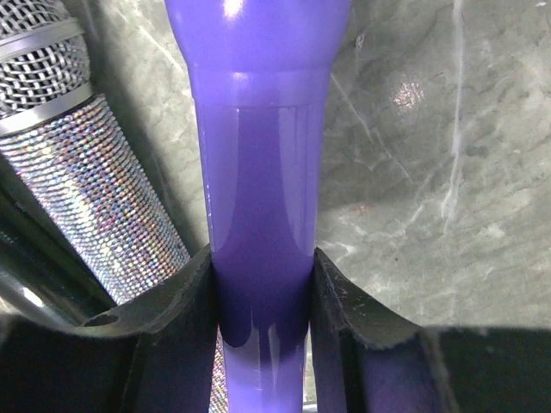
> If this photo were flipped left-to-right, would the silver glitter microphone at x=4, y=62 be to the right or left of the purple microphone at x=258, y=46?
Right.
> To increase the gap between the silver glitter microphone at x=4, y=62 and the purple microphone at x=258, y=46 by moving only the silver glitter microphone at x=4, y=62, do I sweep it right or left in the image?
Left.
